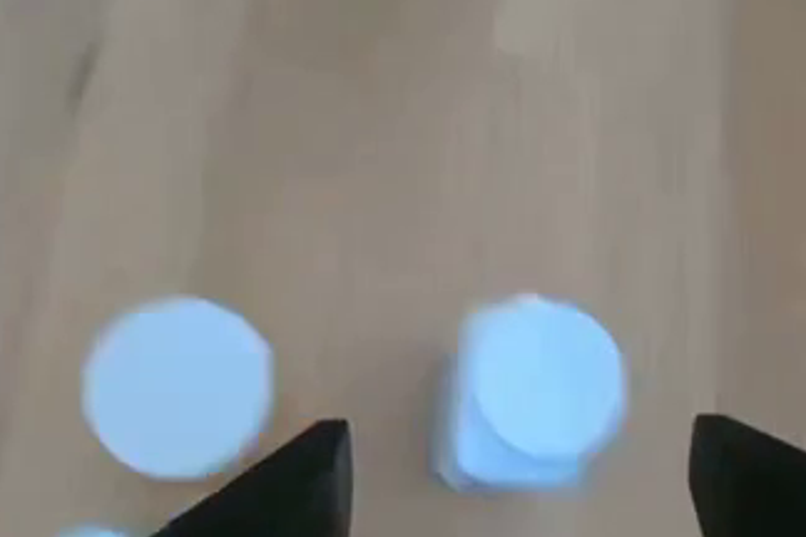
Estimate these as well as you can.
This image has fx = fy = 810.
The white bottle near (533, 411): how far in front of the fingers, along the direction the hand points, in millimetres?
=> 79 millimetres ahead.
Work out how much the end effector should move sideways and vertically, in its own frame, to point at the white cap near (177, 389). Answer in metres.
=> The sideways and vertical offset from the gripper's axis to the white cap near (177, 389) is 0.080 metres to the left and 0.031 metres down.
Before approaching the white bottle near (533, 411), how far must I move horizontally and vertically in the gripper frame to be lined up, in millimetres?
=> Shift 8 millimetres to the right and 34 millimetres down.
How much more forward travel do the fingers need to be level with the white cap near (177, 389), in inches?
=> The white cap near (177, 389): 3.3 inches.
